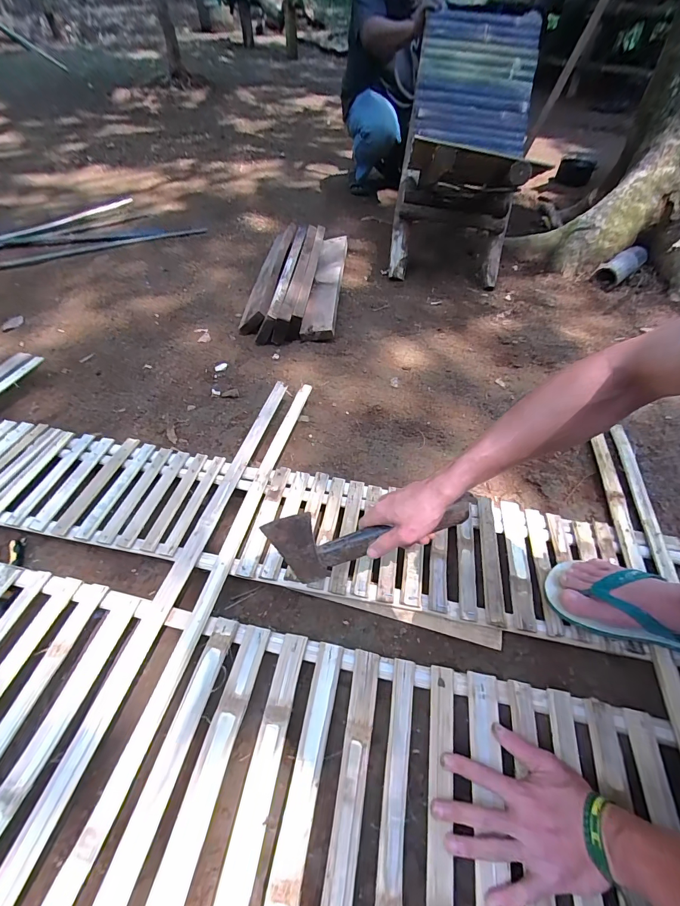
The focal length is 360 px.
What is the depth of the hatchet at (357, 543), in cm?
48.4
